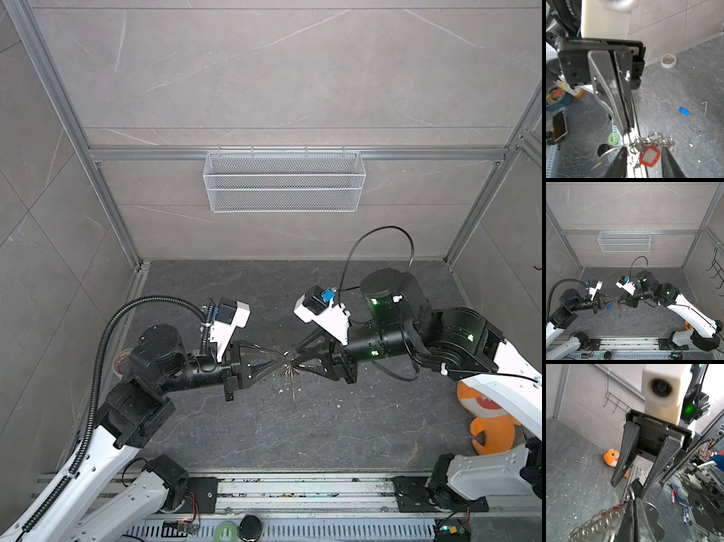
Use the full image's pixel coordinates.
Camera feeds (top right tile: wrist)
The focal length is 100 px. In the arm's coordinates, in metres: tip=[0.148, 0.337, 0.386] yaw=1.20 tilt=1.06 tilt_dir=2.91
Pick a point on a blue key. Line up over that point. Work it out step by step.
Blue key: pixel (684, 111)
Where the gripper would land: (643, 151)
Offset right in the image ≈ 0.104 m
Offset up in the image ≈ 0.180 m
Image right, in the arm's axes = (cos(yaw), sin(yaw)) = (cos(1.20), sin(1.20)) = (0.362, 0.932)
Image up, in the arm's axes = (-sin(yaw), cos(yaw)) = (-0.932, 0.362)
Move = offset right × image right + offset up × image up = 0.104 × (0.362, 0.932) + 0.180 × (-0.932, 0.362) = (-0.130, 0.162) m
Goal = tip + move = (0.148, 0.337) + (-0.130, 0.162) = (0.018, 0.499) m
Length of the move = √((-0.130)² + 0.162²) = 0.208 m
Lined up before moving (within 0.02 m)? 0.208 ≥ 0.02, so no
